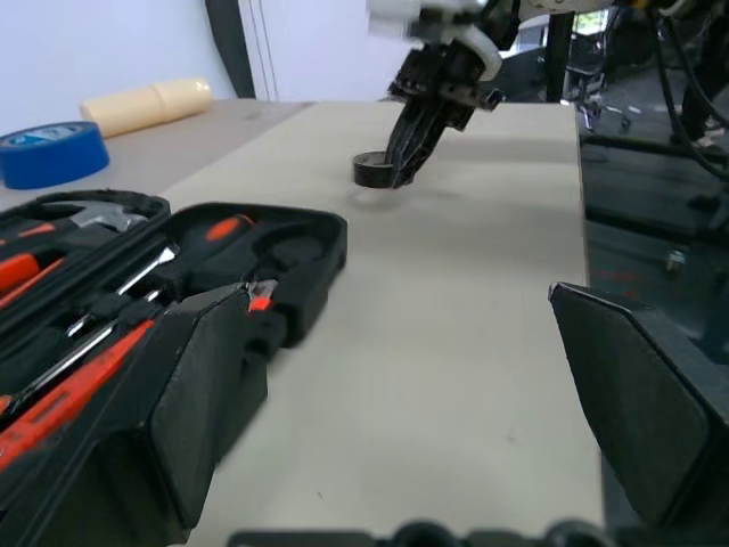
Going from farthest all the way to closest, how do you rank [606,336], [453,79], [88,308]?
1. [453,79]
2. [88,308]
3. [606,336]

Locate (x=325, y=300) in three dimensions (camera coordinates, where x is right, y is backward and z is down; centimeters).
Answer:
(-2.2, -26.0, 1.5)

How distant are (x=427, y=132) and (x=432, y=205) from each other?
0.056 m

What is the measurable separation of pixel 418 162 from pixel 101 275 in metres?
0.239

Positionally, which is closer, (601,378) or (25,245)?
(601,378)

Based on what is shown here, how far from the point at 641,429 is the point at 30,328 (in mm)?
260

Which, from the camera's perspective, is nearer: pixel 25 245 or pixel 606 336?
pixel 606 336

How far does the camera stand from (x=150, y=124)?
661 millimetres

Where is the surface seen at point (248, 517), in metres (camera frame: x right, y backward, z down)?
(-0.040, -0.156, 0.085)

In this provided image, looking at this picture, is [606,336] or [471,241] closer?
[606,336]

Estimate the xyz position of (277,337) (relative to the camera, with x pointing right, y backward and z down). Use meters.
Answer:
(-0.041, -0.217, 0.031)

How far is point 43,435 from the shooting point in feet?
0.567

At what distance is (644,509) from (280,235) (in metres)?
0.264

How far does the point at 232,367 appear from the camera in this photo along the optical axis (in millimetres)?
89

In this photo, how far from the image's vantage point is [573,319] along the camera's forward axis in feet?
0.310

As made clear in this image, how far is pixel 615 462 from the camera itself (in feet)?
0.256

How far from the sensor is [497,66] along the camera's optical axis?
0.311m

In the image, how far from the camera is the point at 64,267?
26.4 cm

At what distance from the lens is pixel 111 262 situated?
0.890 ft

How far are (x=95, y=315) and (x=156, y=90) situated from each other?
1.781ft

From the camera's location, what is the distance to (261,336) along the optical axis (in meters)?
0.211

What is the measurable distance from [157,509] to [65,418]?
149 millimetres

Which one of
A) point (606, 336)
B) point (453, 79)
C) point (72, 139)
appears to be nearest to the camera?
point (606, 336)
